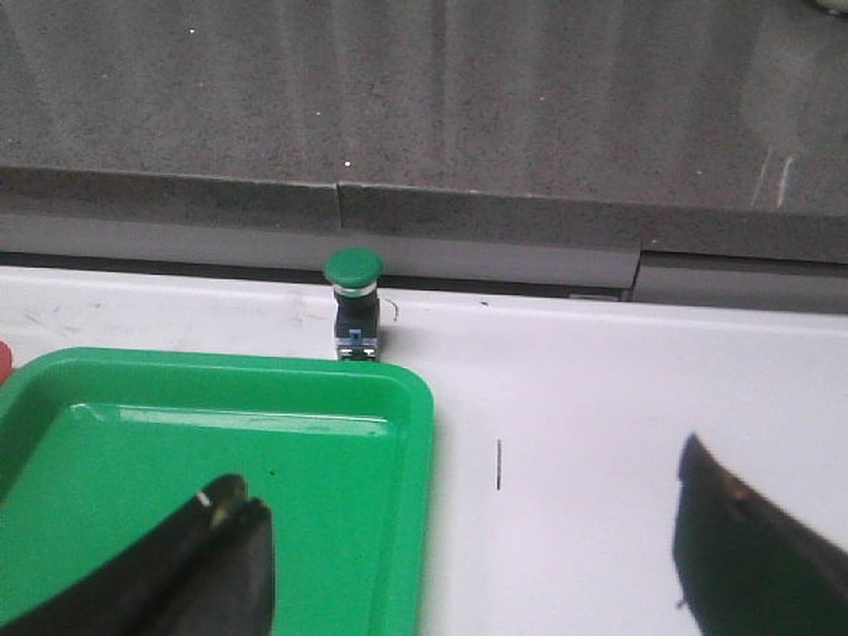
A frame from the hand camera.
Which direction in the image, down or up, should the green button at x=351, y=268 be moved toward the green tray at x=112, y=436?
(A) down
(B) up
(A) down
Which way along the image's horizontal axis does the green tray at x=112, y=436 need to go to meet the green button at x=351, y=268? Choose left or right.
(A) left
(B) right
(B) right
